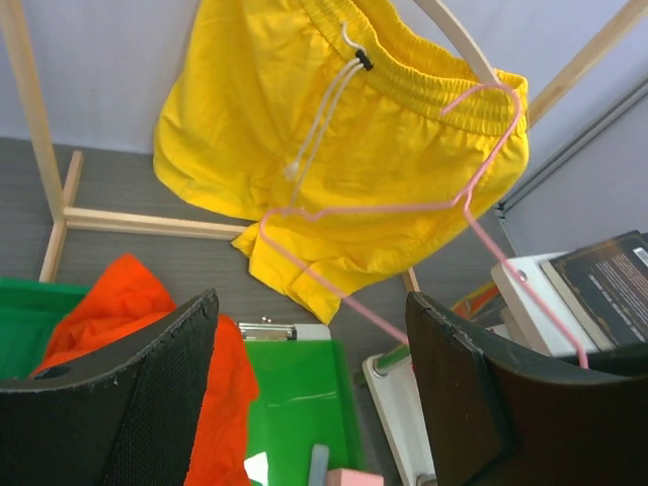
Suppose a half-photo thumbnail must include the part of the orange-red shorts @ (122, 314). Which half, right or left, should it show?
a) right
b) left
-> b
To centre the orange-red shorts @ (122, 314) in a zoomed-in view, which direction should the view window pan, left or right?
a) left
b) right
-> a
